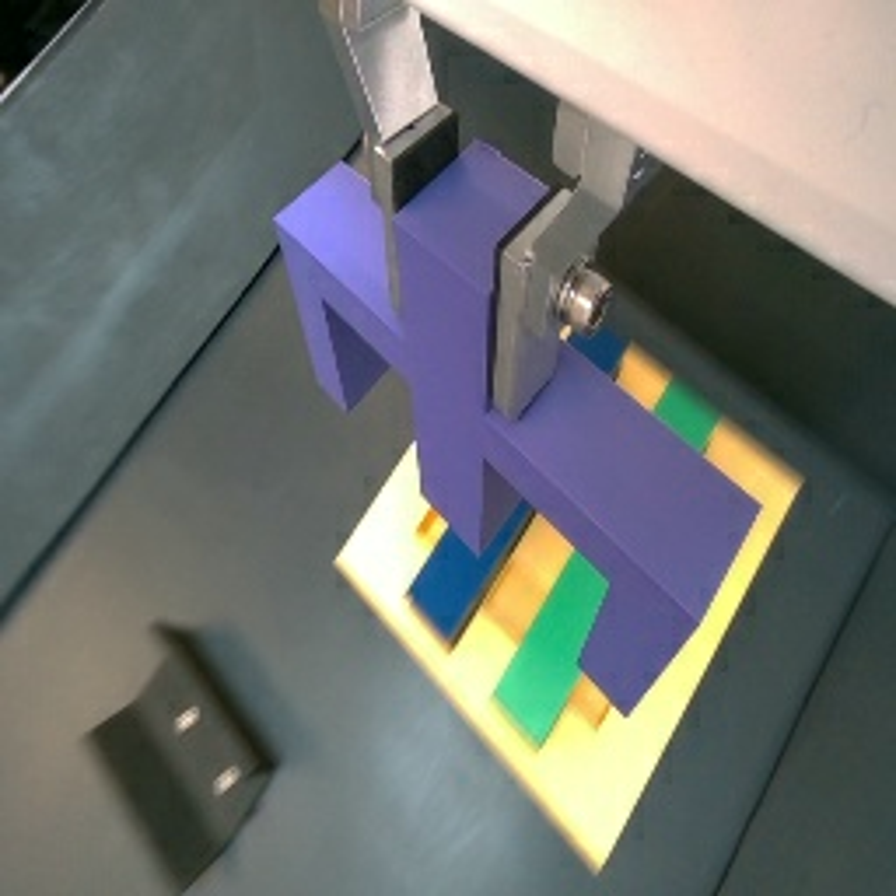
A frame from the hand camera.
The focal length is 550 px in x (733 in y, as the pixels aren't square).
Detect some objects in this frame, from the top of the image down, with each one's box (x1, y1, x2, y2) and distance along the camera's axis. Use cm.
- blue strip: [570, 329, 630, 378], 38.6 cm
- yellow board: [336, 346, 802, 872], 34.1 cm
- green strip: [654, 382, 721, 452], 36.6 cm
- blue strip: [410, 504, 532, 644], 35.8 cm
- green strip: [494, 553, 609, 746], 33.4 cm
- black metal bracket: [91, 626, 276, 889], 42.6 cm

